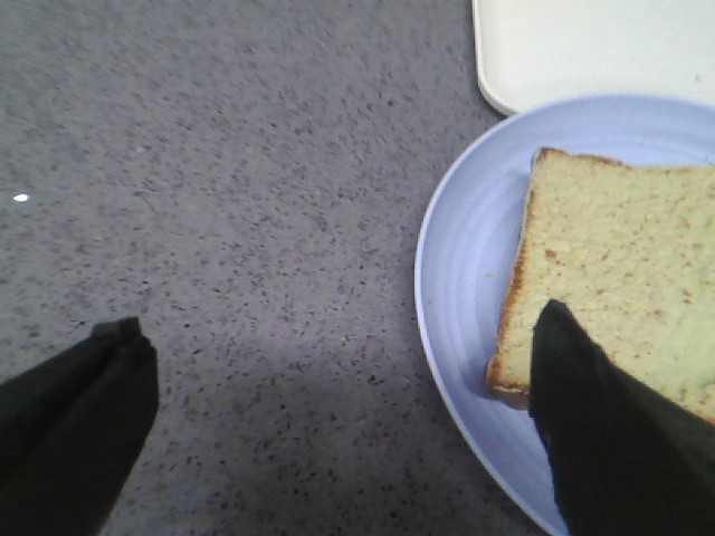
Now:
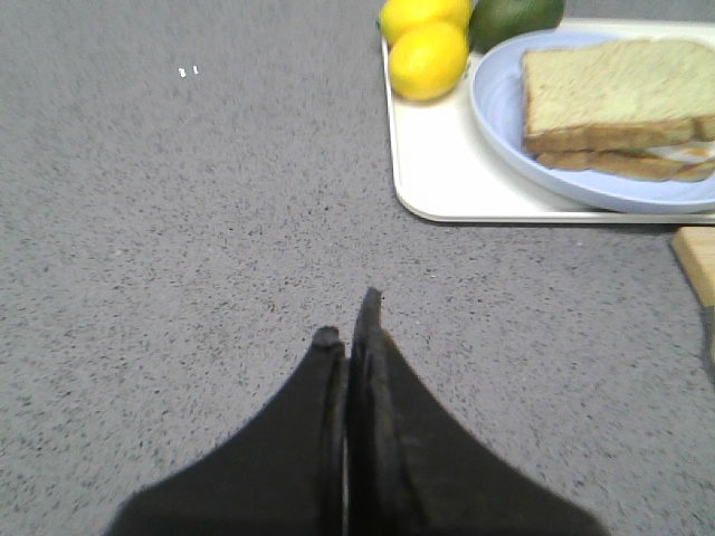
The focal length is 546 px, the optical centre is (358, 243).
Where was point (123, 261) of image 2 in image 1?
[146, 161]
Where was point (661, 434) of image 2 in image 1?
out of view
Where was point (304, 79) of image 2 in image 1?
out of view
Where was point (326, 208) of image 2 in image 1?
[391, 104]
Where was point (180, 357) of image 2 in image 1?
[214, 284]
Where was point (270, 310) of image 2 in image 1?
[322, 232]
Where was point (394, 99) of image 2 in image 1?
out of view
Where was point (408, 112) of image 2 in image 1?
out of view
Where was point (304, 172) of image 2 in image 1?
[364, 56]
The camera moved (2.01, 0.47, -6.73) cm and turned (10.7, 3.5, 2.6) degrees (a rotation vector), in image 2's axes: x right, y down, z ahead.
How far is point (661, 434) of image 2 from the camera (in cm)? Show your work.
In image 1: out of view, so can't triangulate
Depth ≈ 29.1 cm
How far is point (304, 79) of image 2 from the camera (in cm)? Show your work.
In image 1: out of view, so can't triangulate
Depth ≈ 50.0 cm
